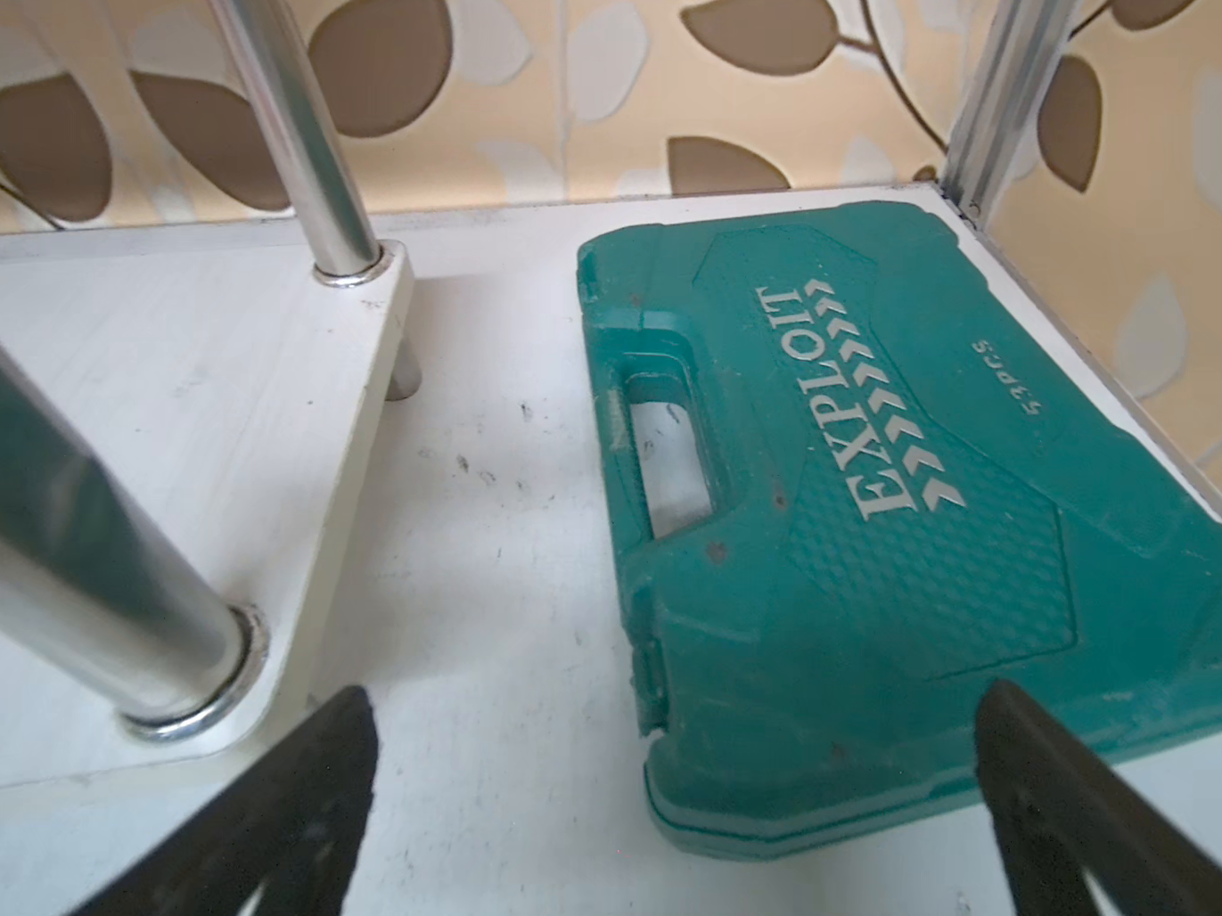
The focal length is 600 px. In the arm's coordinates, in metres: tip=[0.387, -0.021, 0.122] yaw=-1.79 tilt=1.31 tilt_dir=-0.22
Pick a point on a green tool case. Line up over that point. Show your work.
Green tool case: at (906, 458)
Going straight down, the gripper lands at: (665, 896)
Error right in the picture ≈ 0.080 m
Error up in the picture ≈ 0.097 m
Picture right, in the arm's axes = (cos(yaw), sin(yaw)) = (cos(-1.79), sin(-1.79)) = (-0.217, -0.976)
Picture up, in the arm's axes = (-sin(yaw), cos(yaw)) = (0.976, -0.217)
Move = error right * picture right + error up * picture up = 0.080 * (-0.217, -0.976) + 0.097 * (0.976, -0.217) = (0.077, -0.099) m
Goal = tip + move = (0.387, -0.021) + (0.077, -0.099) = (0.464, -0.120) m
Length of the move = sqrt(0.077^2 + (-0.099)^2) = 0.125 m
Lined up to begin with (within 0.02 m)? 0.125 >= 0.02, so no
